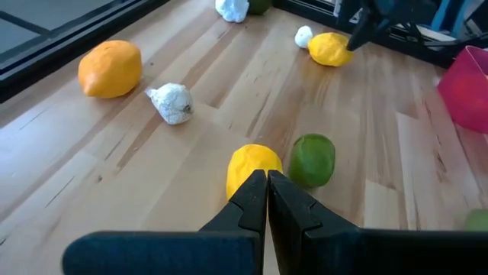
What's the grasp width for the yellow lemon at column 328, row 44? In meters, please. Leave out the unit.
0.054
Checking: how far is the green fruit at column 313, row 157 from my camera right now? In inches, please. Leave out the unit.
8.7
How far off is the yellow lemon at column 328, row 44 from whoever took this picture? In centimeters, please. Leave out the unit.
36.7
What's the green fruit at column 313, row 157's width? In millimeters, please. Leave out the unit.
39
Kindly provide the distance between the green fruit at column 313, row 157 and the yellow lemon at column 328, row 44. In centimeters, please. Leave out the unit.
22.4
